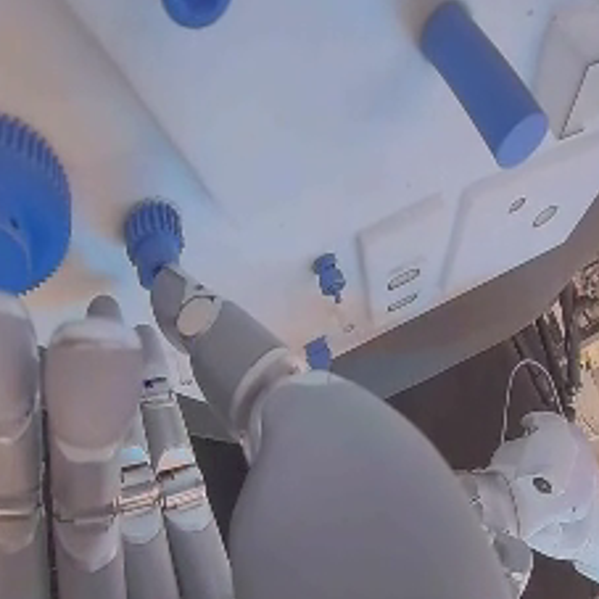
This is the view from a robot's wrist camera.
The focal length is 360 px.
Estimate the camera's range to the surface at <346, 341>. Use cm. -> About 33.0 cm.
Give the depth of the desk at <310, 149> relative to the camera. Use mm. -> About 121 mm.
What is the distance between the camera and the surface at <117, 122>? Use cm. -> About 9.4 cm.
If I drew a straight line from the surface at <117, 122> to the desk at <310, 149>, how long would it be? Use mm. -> About 62 mm.
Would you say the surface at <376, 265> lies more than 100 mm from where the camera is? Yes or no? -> Yes.
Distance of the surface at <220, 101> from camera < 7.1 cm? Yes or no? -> No.
